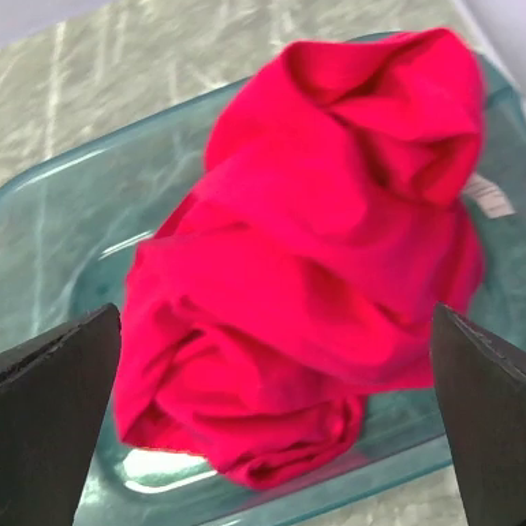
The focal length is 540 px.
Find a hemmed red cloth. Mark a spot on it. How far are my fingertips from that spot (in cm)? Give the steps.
Where the fingertips would meet: pixel (271, 321), depth: about 14.9 cm
Hemmed red cloth: pixel (282, 297), depth: about 28.5 cm
Ahead = object depth - fingertip depth = 28.5 - 14.9 = 13.6 cm
Right of the fingertips: about 0.1 cm
Down from the fingertips: about 0.4 cm
Straight-line distance = sqrt(ahead^2 + right^2 + down^2) = sqrt(13.6^2 + 0.1^2 + 0.4^2) = 13.6 cm
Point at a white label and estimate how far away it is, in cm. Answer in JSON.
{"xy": [493, 202], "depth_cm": 34.0}
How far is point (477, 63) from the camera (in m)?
0.30
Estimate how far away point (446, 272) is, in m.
0.32
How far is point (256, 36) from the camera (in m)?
0.46
